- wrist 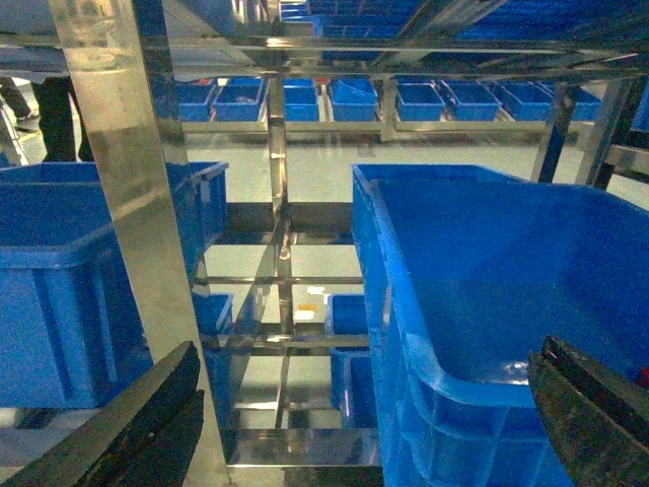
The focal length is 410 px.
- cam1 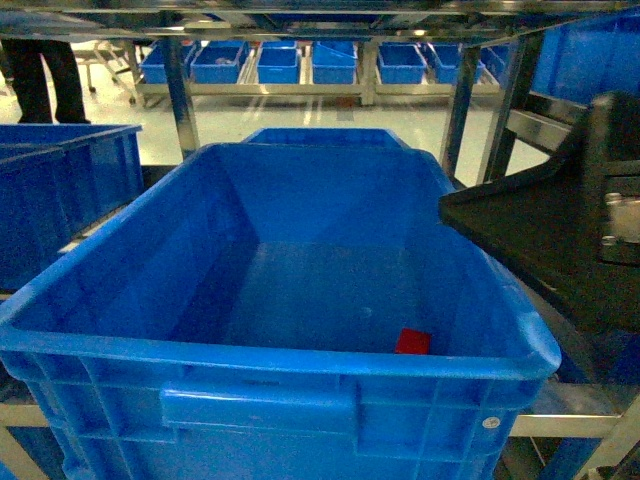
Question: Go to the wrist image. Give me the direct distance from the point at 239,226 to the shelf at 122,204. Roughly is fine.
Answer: 0.80 m

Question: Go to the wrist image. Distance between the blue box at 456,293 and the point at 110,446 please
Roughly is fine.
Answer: 0.60 m

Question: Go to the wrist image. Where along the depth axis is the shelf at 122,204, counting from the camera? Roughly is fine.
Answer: 0.23 m

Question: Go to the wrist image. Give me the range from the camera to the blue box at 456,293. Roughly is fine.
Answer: 0.62 m

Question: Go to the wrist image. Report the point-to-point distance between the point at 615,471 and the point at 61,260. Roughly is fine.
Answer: 0.38 m

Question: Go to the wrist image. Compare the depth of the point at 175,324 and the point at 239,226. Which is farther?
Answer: the point at 239,226

